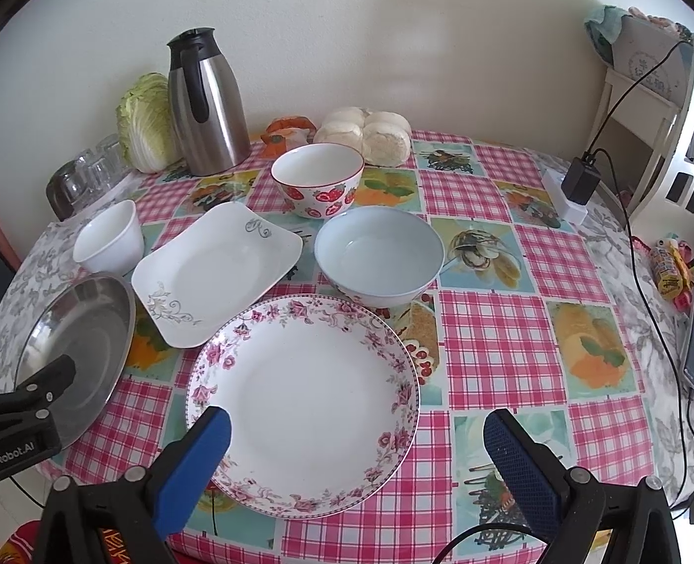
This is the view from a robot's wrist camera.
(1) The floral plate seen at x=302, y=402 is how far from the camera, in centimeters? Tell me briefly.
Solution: The distance between the lens and the floral plate seen at x=302, y=402 is 22.6 centimeters.
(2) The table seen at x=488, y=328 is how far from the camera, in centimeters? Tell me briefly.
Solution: The distance between the lens and the table seen at x=488, y=328 is 27.1 centimeters.
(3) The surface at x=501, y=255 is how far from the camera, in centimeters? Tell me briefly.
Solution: The distance between the lens and the surface at x=501, y=255 is 33.3 centimeters.
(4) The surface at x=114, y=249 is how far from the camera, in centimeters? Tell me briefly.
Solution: The distance between the lens and the surface at x=114, y=249 is 30.0 centimeters.
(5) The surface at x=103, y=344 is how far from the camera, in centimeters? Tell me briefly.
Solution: The distance between the lens and the surface at x=103, y=344 is 26.7 centimeters.
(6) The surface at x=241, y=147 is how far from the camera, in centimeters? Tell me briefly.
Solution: The distance between the lens and the surface at x=241, y=147 is 49.6 centimeters.
